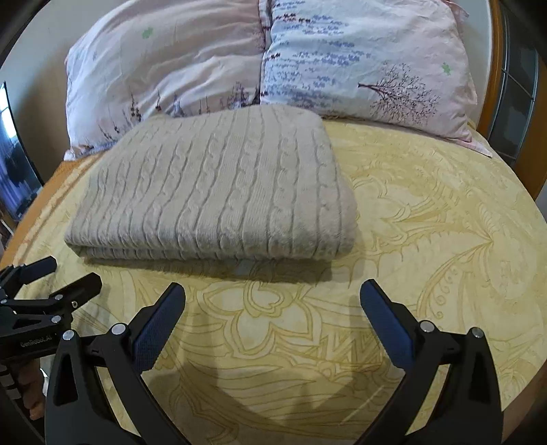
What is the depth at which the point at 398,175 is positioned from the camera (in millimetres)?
197

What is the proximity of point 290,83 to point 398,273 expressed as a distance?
28.5 centimetres

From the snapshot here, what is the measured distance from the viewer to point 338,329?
4.03 inches

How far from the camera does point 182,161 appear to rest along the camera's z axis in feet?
0.484

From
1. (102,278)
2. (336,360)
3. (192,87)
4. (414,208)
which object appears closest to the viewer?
(336,360)

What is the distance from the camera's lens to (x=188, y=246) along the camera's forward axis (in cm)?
11.6

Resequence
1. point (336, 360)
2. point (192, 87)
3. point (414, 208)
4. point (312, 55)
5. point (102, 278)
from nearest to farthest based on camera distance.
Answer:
point (336, 360) < point (102, 278) < point (414, 208) < point (312, 55) < point (192, 87)

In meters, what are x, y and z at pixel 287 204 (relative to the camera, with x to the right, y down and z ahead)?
(0.007, -0.010, 0.114)

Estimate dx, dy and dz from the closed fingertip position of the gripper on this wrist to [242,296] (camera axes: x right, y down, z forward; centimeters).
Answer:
(-2.0, 0.8, -0.8)

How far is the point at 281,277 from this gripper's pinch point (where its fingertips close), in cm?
0.5

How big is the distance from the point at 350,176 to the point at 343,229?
11.5 cm

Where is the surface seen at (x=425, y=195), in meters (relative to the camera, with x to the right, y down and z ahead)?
(0.154, -0.028, 0.173)

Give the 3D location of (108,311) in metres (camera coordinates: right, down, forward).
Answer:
(-0.126, 0.067, 0.112)

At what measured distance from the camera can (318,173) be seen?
0.418 feet

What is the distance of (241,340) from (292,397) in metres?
0.043

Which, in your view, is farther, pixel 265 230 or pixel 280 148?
pixel 280 148

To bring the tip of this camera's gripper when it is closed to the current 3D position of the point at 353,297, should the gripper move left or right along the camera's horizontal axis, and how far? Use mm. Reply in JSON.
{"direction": "right", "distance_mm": 47}

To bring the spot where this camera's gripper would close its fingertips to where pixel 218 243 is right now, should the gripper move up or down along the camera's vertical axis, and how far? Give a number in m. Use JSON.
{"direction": "up", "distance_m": 0.025}

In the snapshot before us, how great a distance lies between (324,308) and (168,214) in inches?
4.29

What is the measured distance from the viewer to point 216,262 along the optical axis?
140mm

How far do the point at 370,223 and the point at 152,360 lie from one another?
16.6cm

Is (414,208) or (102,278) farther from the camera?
(414,208)

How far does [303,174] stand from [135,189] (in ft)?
0.415

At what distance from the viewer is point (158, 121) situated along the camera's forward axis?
208mm

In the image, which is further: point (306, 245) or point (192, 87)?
point (192, 87)

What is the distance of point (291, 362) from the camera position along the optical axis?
0.092m

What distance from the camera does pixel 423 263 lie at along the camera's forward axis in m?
0.123
